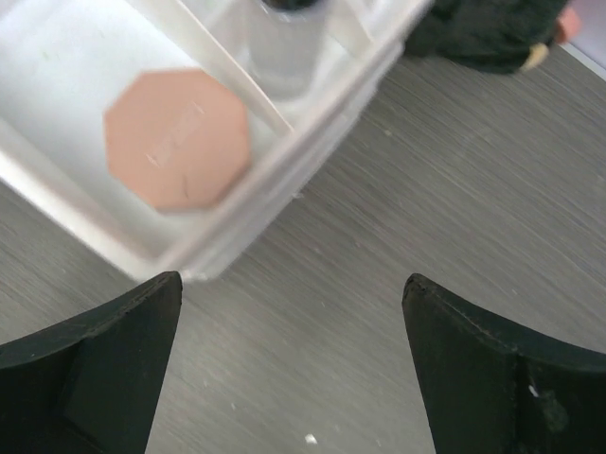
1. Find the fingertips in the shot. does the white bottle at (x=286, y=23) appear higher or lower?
higher
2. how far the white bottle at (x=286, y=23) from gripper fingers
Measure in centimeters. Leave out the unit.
10.6
